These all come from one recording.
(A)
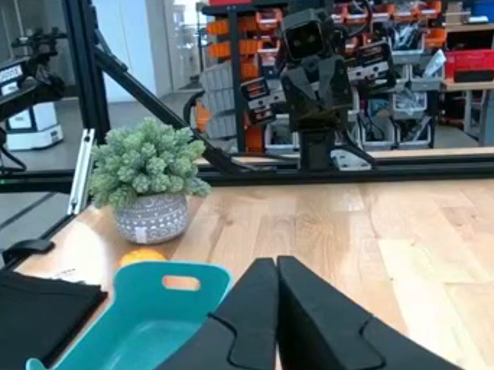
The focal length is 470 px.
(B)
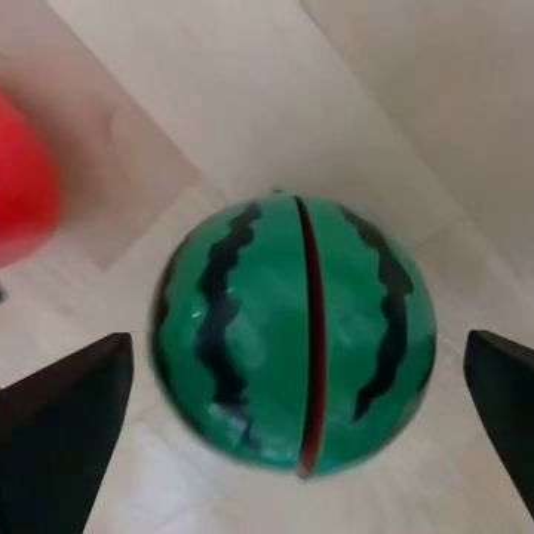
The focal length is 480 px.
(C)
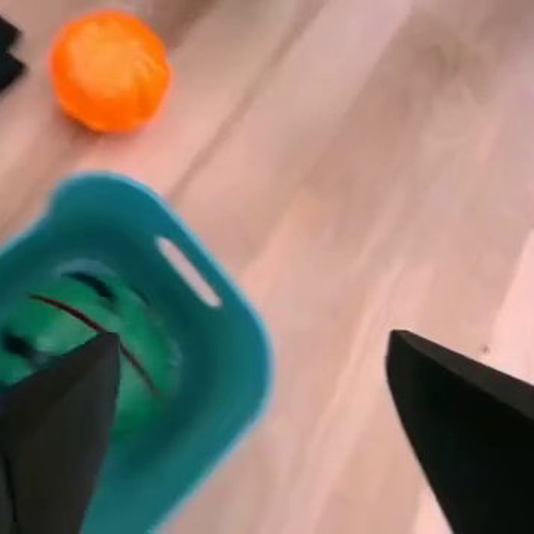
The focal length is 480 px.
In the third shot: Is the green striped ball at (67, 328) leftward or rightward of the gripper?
The answer is left.
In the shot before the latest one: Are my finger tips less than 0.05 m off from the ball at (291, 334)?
yes
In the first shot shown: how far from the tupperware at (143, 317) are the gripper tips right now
Close to 0.313 m.
